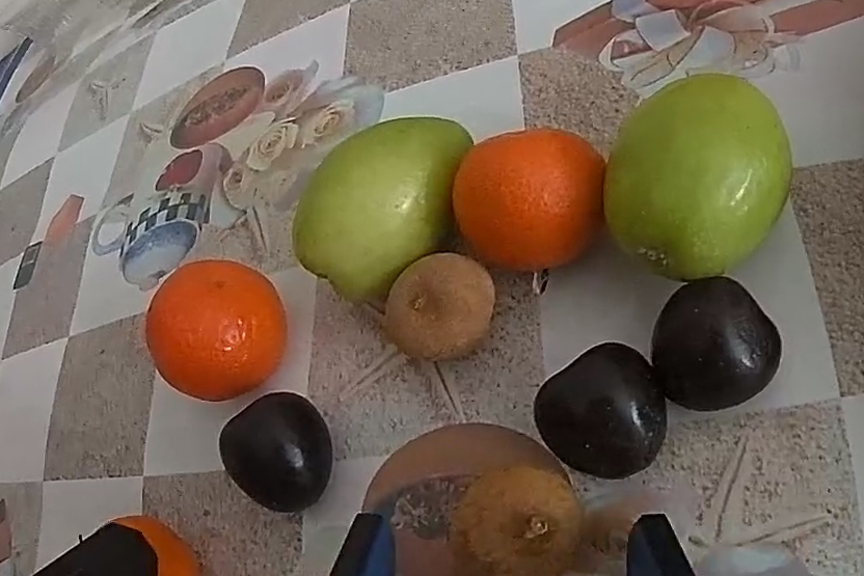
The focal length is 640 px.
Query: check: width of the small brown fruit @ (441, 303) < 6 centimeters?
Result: yes
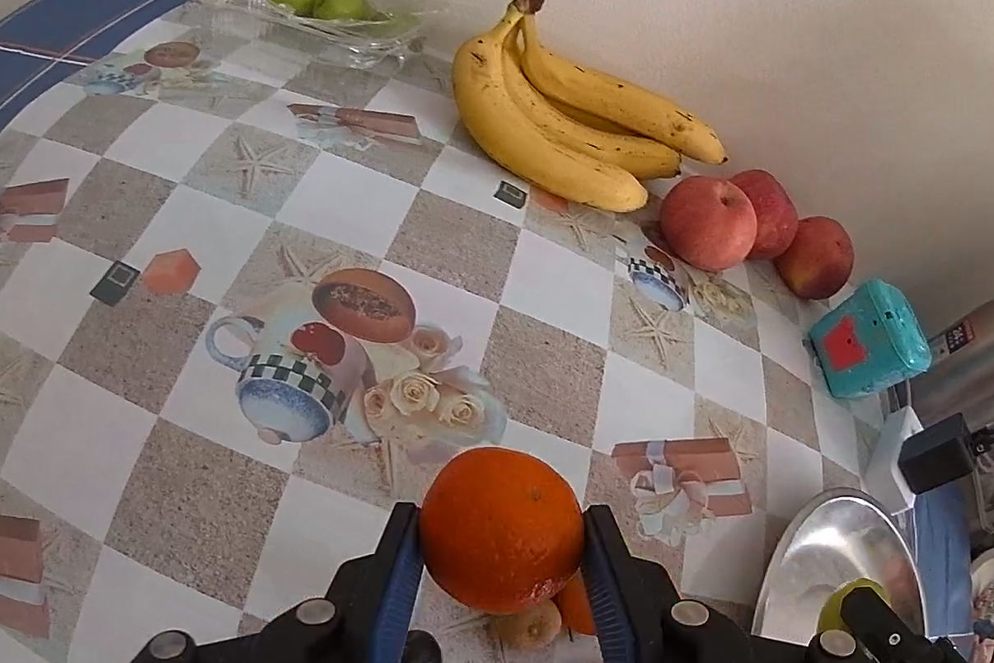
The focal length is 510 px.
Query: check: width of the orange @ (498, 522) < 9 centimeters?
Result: yes
